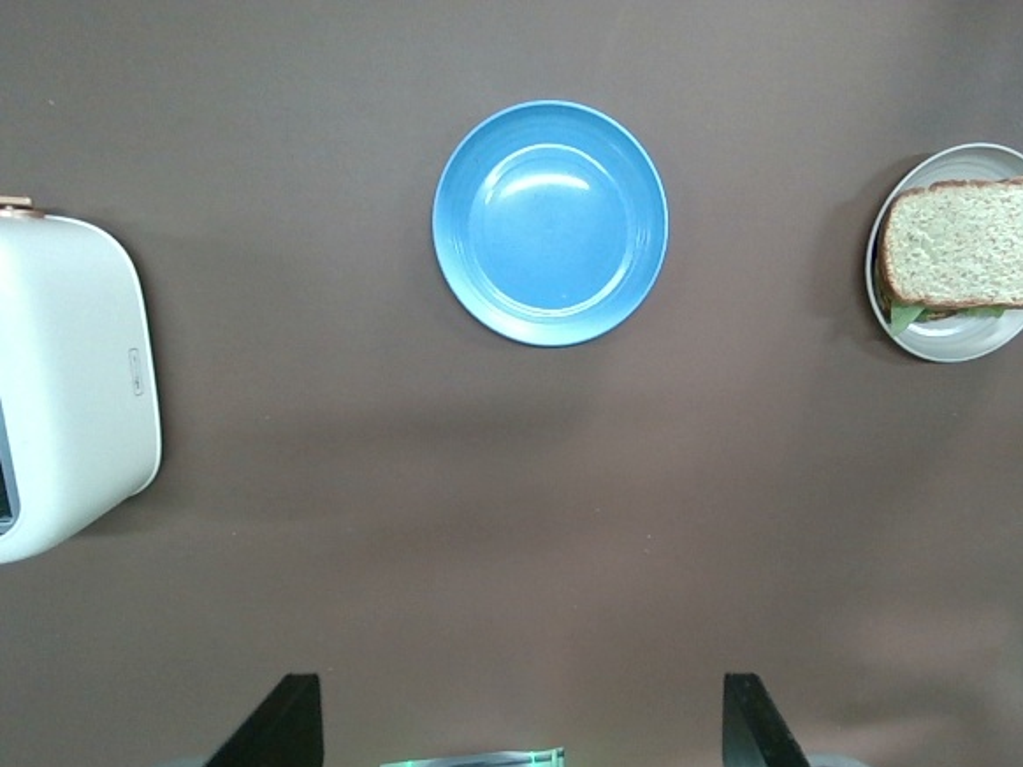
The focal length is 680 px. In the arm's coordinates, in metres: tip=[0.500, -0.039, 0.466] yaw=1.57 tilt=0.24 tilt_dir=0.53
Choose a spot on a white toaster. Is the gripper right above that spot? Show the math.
White toaster: pixel (79, 414)
Spot straight below the gripper: (491, 347)
Error right in the picture ≈ -0.284 m
Error up in the picture ≈ -0.011 m
Picture right, in the arm's axes = (cos(yaw), sin(yaw)) = (cos(1.57), sin(1.57)) = (0.001, 1.000)
Picture up, in the arm's axes = (-sin(yaw), cos(yaw)) = (-1.000, 0.001)
Move = error right * picture right + error up * picture up = -0.284 * (0.001, 1.000) + (-0.011) * (-1.000, 0.001) = (0.011, -0.284) m
Goal = tip + move = (0.500, -0.039) + (0.011, -0.284) = (0.511, -0.323) m
Length of the move = sqrt(0.011^2 + (-0.284)^2) = 0.284 m
Lined up (within 0.02 m)? 0.284 >= 0.02, so no
